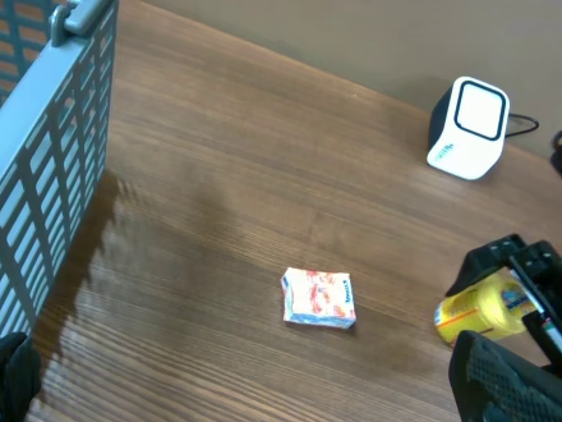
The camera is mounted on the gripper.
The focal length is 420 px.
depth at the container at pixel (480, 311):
40.8 cm.
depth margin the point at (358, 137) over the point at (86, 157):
29.6 cm.
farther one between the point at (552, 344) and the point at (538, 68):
The point at (538, 68).
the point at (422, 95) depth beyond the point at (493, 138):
10.4 cm.
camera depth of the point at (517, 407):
7.6 cm.
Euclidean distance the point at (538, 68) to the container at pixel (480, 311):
42.1 cm.
